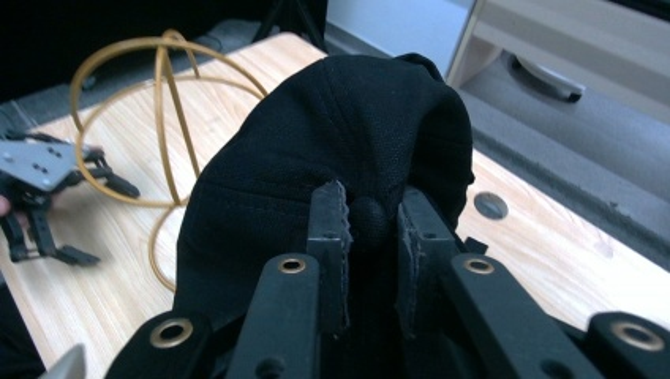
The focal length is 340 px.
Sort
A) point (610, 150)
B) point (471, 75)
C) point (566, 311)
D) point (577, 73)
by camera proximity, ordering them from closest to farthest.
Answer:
point (566, 311) → point (577, 73) → point (610, 150) → point (471, 75)

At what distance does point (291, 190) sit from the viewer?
0.12 metres

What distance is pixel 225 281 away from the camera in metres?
0.13

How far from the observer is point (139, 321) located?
35.5 cm

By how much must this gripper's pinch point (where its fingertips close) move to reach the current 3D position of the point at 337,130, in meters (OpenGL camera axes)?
(-0.008, 0.027, -0.005)

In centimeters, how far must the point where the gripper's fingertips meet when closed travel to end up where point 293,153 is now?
3.1

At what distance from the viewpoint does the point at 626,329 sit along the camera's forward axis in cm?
5.5

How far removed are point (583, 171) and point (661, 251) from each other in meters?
0.38

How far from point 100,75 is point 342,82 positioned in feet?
5.82

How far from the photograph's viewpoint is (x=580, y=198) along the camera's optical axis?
1.31m

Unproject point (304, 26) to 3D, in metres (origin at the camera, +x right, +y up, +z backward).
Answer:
(-0.138, 0.744, -1.561)

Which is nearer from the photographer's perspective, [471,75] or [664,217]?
[664,217]

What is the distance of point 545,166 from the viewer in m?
1.40

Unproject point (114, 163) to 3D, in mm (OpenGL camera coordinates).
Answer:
(-312, 36, -484)

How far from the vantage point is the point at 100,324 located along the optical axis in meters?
0.35

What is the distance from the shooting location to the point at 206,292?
0.449ft

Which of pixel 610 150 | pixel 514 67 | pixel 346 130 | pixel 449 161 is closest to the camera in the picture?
pixel 346 130

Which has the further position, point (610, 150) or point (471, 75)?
point (471, 75)

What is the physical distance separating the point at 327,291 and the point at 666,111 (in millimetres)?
1525

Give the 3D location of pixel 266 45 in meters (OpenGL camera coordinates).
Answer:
(-0.143, 0.302, -0.718)

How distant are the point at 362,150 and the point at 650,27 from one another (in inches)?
54.87

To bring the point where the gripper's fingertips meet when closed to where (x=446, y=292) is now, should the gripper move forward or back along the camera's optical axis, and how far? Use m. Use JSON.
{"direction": "back", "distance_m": 0.042}

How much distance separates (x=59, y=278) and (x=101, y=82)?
1445 millimetres

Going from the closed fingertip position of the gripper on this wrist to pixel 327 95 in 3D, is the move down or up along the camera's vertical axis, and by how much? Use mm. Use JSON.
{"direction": "up", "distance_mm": 40}

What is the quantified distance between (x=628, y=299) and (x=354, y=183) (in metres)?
0.49

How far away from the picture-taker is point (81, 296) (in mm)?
366

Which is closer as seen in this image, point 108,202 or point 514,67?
point 108,202
